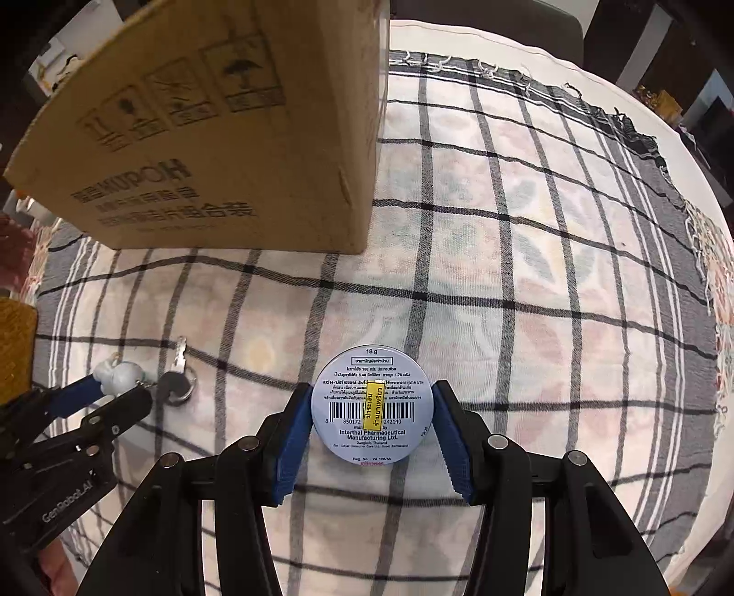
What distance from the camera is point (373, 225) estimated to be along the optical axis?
6.50 inches

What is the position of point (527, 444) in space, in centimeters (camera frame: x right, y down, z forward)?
(8.9, 7.4, 13.2)

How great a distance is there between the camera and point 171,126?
0.057m

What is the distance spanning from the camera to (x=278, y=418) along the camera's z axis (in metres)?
0.090

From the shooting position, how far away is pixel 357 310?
0.502 feet

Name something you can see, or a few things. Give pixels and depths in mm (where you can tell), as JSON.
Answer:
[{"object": "key", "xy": [177, 381], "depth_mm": 141}, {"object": "round balm tin", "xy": [373, 404], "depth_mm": 105}, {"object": "figurine", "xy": [119, 376]}]

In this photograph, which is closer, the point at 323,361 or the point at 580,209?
the point at 323,361

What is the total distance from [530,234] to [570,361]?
0.086 m

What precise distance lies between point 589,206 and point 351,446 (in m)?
0.244

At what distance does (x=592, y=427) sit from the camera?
0.131 m

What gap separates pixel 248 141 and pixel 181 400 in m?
0.148

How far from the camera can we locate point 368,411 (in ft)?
0.342

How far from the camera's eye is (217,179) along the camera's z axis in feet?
0.292

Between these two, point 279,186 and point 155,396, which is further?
point 155,396

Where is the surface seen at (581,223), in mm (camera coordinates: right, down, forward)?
(161, -70, 164)

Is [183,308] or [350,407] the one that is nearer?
[350,407]

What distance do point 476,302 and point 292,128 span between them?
12.8cm

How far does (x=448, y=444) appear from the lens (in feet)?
0.284
